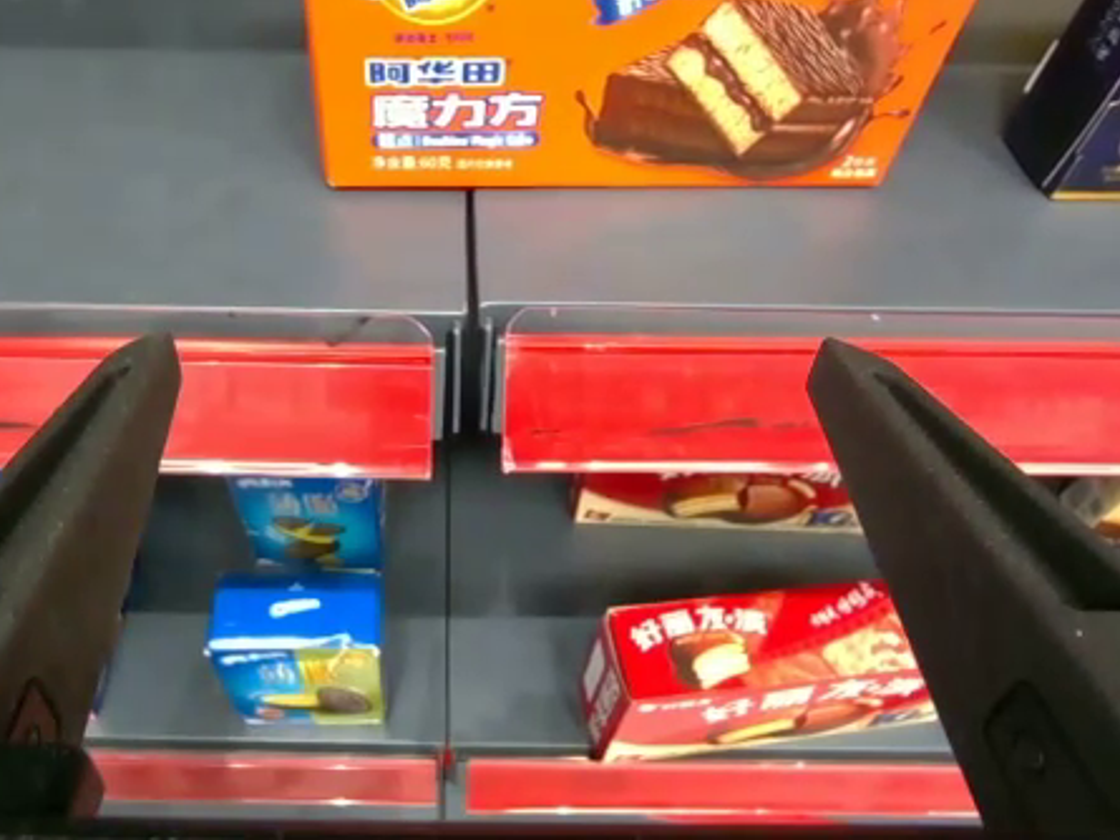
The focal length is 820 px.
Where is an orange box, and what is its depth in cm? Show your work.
Position in the image: (537, 59)
Endpoints: (315, 61), (942, 61)
Apparent size = 942 - 315 = 627 px
Actual size ~ 17.9 cm
Depth = focal length * actual size / apparent size = 820 * 17.9 / 627 = 23.4 cm
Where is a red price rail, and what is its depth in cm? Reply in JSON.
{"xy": [303, 408], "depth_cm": 24.1}
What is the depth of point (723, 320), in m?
0.24
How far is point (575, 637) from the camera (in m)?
0.60
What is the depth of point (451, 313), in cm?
23.3
